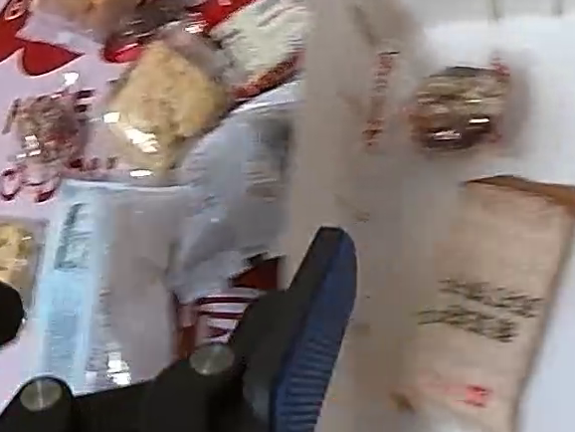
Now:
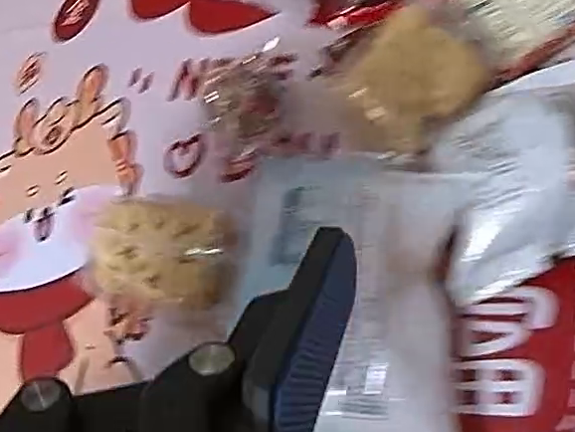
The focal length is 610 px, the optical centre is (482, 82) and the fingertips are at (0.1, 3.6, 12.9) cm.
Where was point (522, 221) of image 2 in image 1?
[221, 227]
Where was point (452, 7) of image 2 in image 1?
[203, 38]
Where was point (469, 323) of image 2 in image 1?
[204, 319]
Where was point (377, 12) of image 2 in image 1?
[141, 48]
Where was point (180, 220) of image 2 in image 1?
out of view
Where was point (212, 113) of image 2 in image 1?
[27, 145]
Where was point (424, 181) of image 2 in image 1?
[162, 194]
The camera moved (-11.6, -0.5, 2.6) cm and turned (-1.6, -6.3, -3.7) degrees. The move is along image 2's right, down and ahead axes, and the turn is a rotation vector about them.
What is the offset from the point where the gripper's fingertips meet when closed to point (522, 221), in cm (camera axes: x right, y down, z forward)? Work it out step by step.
Match in image 1: (221, 227)
Lens distortion: too large to triangulate
Estimated depth ≈ 25.3 cm
Right of the camera = (x - centre x) * depth / focal length = (522 - 482) * 25.3 / 610 = 1.7 cm
Down from the camera = (y - centre y) * depth / focal length = (221 - 82) * 25.3 / 610 = 5.8 cm
From the fingertips = (right, down, depth) - fingertips = (1.7, 5.8, 25.3) - (0.1, 3.6, 12.9) = (1.6, 2.2, 12.4) cm
Between the fingers? no
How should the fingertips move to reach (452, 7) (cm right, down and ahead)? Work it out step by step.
Match in image 1: (203, 38)
Lens distortion: too large to triangulate
Estimated depth ≈ 33.1 cm
Right of the camera = (x - centre x) * depth / focal length = (452 - 482) * 33.1 / 610 = -1.6 cm
Down from the camera = (y - centre y) * depth / focal length = (7 - 82) * 33.1 / 610 = -4.1 cm
From the fingertips = (right, down, depth) - fingertips = (-1.6, -4.1, 33.1) - (0.1, 3.6, 12.9) = (-1.7, -7.7, 20.2) cm
Between the fingers? no
